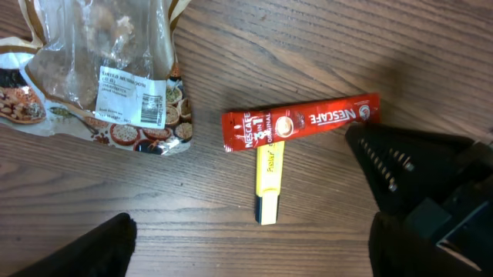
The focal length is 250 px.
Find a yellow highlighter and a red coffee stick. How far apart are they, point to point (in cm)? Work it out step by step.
Yellow highlighter: at (269, 152), depth ≈ 23.2 cm
Red coffee stick: at (254, 129), depth ≈ 20.8 cm
Difference across the image ≈ 2.5 cm
Depth difference = 23.2 - 20.8 = 2.4 cm
Distance = √(difference across the image² + depth difference²) = √(2.5² + 2.4²) = 3.5 cm
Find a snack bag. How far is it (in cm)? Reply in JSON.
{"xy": [91, 85], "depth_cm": 17.0}
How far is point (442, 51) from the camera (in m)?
0.241
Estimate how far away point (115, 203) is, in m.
0.237
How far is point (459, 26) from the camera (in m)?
0.235
